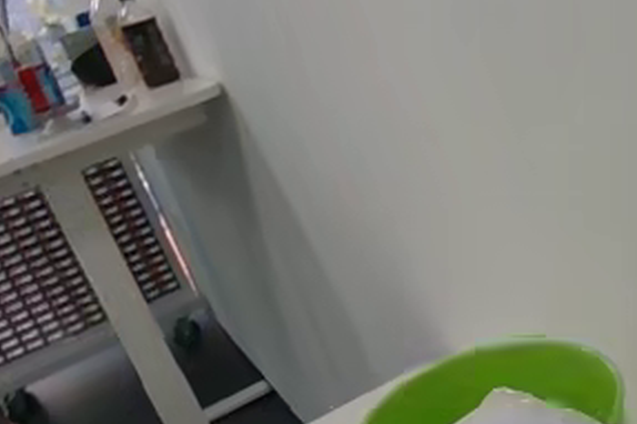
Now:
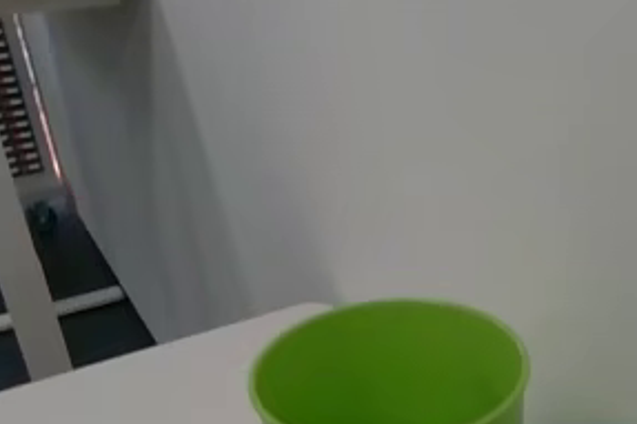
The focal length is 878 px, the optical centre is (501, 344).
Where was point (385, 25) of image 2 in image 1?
[433, 81]
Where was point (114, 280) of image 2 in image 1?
[259, 376]
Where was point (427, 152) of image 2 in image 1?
[497, 193]
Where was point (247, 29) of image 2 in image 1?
[317, 117]
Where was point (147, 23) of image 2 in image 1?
[235, 133]
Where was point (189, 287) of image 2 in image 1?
[322, 369]
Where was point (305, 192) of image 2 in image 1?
[399, 257]
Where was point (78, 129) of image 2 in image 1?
[200, 244]
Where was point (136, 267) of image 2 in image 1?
[274, 359]
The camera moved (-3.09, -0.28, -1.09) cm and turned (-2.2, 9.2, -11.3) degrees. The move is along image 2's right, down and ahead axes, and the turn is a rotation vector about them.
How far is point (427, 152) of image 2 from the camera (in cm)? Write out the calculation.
Same point in image 1: (497, 193)
Lens distortion: small
Without the rotation = (497, 193) rotated by (2.2, -9.2, 11.3) degrees = (389, 144)
Shift in x = 389 - 427 = -38 px
Pixels from centre = 389 - 501 = -112 px
Depth = (focal length × move right - pixels from centre × move ahead) / shift = (878 × (-3.09) - (-112) × (-1.09)) / (-38) = (-2713.02 - 122.08) / (-38) = -2835.1 / (-38) = 74.6 cm
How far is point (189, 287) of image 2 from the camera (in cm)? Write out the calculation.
Same point in image 1: (322, 369)
Lens distortion: small
Without the rotation = (322, 369) rotated by (2.2, -9.2, 11.3) degrees = (172, 284)
Shift in x = 172 - 189 = -17 px
Pixels from centre = 172 - 501 = -329 px
Depth = (focal length × move right - pixels from centre × move ahead) / shift = (878 × (-3.09) - (-329) × (-1.09)) / (-17) = (-2713.02 - 358.61) / (-17) = -3071.63 / (-17) = 180.7 cm
